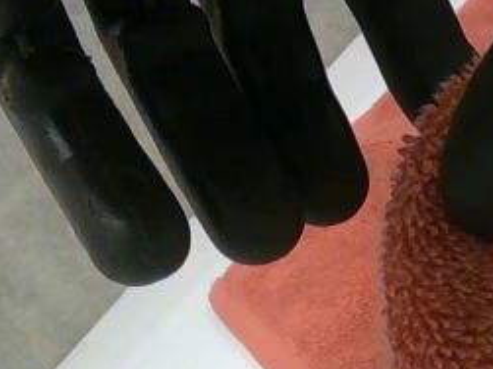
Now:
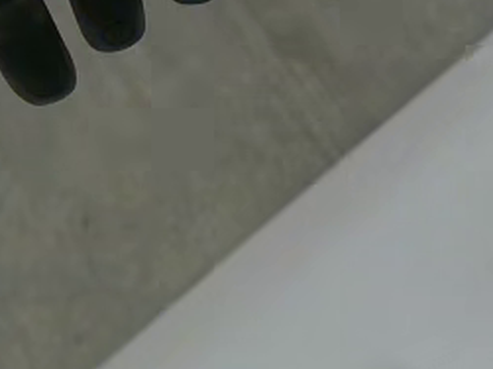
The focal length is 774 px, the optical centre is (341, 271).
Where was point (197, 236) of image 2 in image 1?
hidden
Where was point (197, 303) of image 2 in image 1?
hidden
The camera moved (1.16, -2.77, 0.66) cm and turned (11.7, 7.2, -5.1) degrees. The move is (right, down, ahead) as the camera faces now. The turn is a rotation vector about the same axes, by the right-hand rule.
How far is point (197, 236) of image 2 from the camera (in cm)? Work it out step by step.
Match in image 1: hidden, so can't triangulate
Depth ≈ 66.5 cm
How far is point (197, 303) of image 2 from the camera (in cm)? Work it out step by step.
Match in image 1: hidden, so can't triangulate
Depth ≈ 61.0 cm
